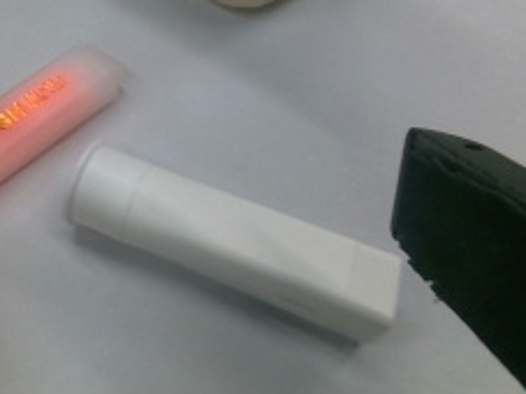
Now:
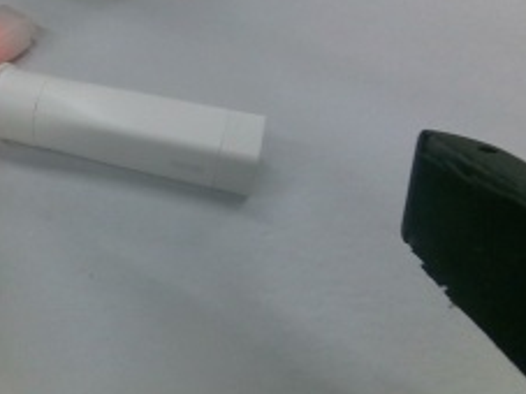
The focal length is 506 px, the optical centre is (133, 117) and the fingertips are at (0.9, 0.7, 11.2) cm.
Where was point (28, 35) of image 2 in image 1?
[116, 86]
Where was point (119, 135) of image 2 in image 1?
[223, 255]
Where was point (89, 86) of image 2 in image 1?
[190, 184]
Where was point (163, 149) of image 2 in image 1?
[273, 281]
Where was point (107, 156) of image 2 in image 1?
[204, 270]
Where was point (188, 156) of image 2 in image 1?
[304, 296]
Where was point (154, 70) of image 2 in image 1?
[257, 147]
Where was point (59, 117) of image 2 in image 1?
[157, 223]
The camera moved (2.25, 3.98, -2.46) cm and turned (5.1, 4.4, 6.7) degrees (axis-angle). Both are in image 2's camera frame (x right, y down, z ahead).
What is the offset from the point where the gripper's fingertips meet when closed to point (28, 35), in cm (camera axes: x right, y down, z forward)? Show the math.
In image 1: (116, 86)
Lens distortion: small
Without the rotation = (116, 86) rotated by (-5.1, -4.4, -6.7) degrees = (76, 135)
Parallax in y = 135 - 35 = 100 px
Pixels from centre = 135 - 117 = 18 px
Depth = (focal length × move down - pixels from centre × move ahead) / parallax = (506 × 3.98 - 18 × (-2.46)) / 100 = (2013.88 - (-44.28)) / 100 = 2058.16 / 100 = 20.6 cm
Right of the camera = (x - centre x) × depth / focal length = (28 - 133) × 20.6 / 506 = -4.3 cm
Down from the camera = (y - centre y) × depth / focal length = (35 - 117) × 20.6 / 506 = -3.3 cm
Offset = (right, down, depth) - fingertips = (-4.3, -3.3, 20.6) - (0.9, 0.7, 11.2) = (-5.2, -4.0, 9.4) cm
Is that point where the fingertips would close? no
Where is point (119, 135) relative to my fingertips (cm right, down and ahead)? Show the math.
In image 1: (223, 255)
Lens distortion: small
Without the rotation = (223, 255) rotated by (-5.1, -4.4, -6.7) degrees = (204, 293)
Parallax in y = 293 - 135 = 158 px
Pixels from centre = 293 - 117 = 176 px
Depth = (focal length × move down - pixels from centre × move ahead) / parallax = (506 × 3.98 - 176 × (-2.46)) / 158 = (2013.88 - (-432.96)) / 158 = 2446.84 / 158 = 15.5 cm
Right of the camera = (x - centre x) × depth / focal length = (119 - 133) × 15.5 / 506 = -0.4 cm
Down from the camera = (y - centre y) × depth / focal length = (135 - 117) × 15.5 / 506 = 0.6 cm
Offset = (right, down, depth) - fingertips = (-0.4, 0.6, 15.5) - (0.9, 0.7, 11.2) = (-1.3, -0.1, 4.3) cm
Is that point where the fingertips would close? no
